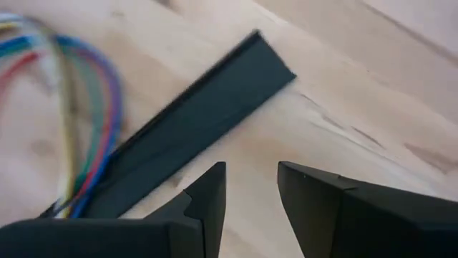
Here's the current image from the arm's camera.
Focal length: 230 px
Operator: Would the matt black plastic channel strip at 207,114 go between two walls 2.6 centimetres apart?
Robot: No
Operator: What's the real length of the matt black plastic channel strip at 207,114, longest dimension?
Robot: Roughly 23.9 centimetres.
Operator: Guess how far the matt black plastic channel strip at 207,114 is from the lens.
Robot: That's 20.6 centimetres.
